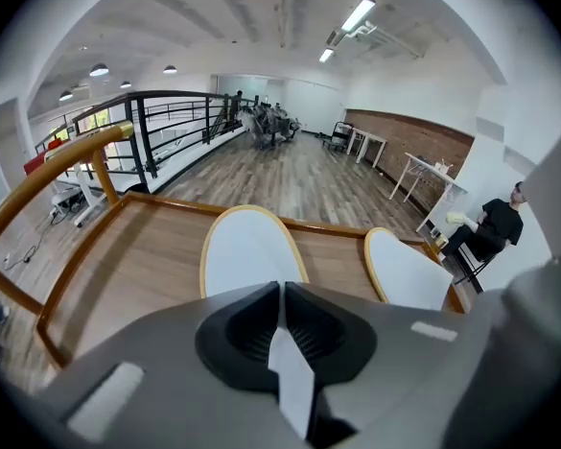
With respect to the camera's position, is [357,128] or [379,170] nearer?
[379,170]

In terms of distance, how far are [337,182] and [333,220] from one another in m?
0.960

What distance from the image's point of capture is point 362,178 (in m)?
2.391

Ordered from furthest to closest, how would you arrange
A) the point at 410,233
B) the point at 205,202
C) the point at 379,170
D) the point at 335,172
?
the point at 379,170 > the point at 335,172 > the point at 410,233 > the point at 205,202

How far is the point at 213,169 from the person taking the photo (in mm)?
1778

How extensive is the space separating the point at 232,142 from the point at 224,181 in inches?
74.81

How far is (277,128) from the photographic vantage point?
123.24 inches

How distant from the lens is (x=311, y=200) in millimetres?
1569

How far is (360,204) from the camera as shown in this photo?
167.1 cm

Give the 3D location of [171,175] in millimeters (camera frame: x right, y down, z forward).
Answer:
(-1293, -563, 1400)

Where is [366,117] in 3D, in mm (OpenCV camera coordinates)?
(2639, -3193, 3308)

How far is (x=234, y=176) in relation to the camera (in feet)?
5.613

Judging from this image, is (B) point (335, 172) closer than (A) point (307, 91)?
Yes

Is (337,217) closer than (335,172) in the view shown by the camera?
Yes

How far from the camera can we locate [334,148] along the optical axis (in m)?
4.000

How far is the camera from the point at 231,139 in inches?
117.26

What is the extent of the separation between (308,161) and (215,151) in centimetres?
175.5

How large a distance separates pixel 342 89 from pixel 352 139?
8.703 ft

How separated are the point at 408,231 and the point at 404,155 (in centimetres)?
191.1

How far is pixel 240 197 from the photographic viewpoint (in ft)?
4.611

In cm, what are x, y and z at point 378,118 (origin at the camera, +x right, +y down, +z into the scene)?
(262.5, -276.9, 281.2)

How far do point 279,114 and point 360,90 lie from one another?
10.692 feet

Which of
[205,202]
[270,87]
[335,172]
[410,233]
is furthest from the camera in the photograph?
[270,87]
